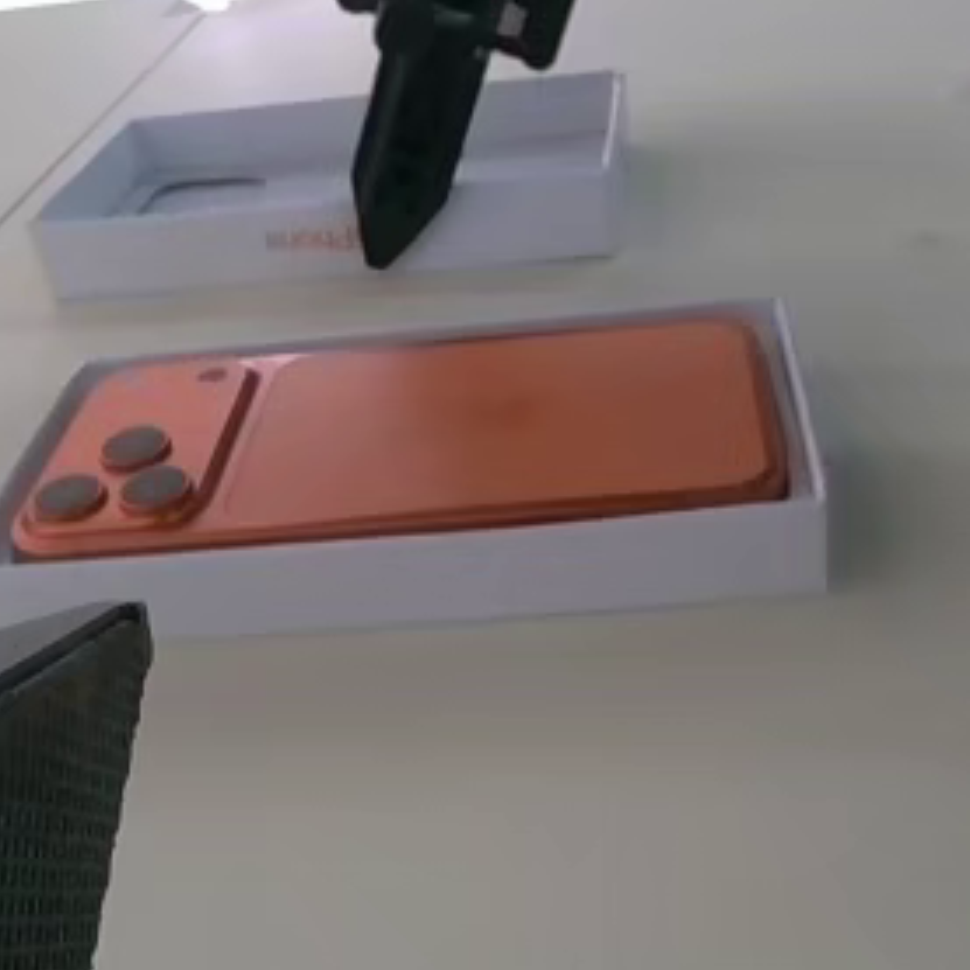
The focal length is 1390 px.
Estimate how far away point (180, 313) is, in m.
0.42
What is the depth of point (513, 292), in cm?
39.2
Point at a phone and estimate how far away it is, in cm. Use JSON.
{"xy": [611, 418], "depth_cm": 28.1}
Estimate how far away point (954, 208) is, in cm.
39.9
